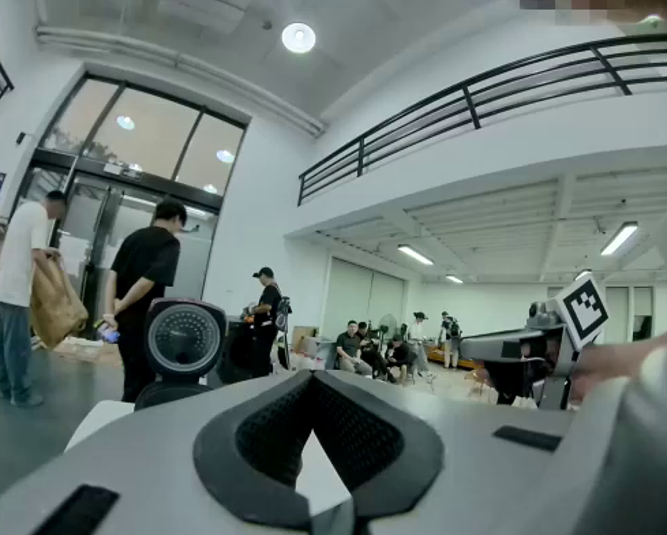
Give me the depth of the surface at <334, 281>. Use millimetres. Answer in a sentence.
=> In this image, the depth of the surface at <334, 281> is roughly 4581 mm.
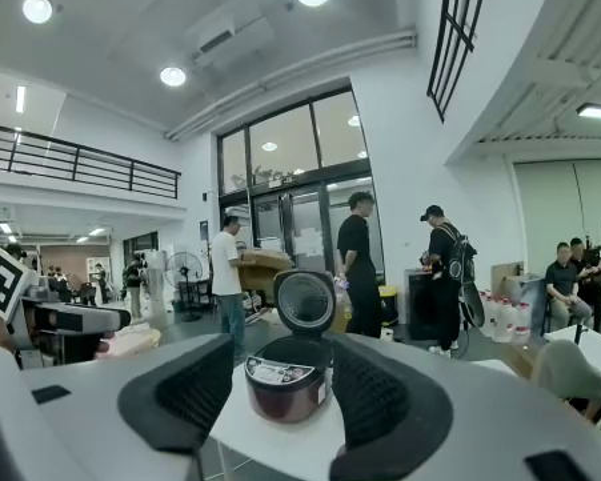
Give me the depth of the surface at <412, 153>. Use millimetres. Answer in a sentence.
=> In this image, the depth of the surface at <412, 153> is roughly 2900 mm.
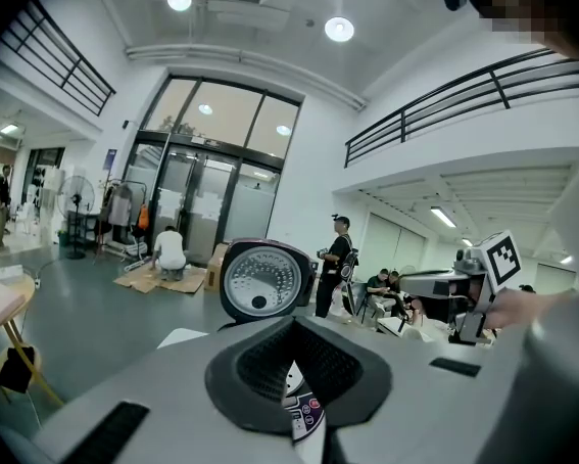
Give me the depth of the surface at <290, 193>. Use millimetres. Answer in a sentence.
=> In this image, the depth of the surface at <290, 193> is roughly 3163 mm.
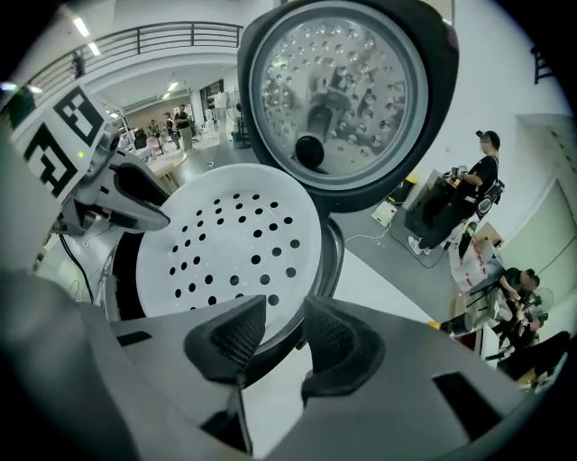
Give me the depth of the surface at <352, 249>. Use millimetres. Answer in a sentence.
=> In this image, the depth of the surface at <352, 249> is roughly 1319 mm.
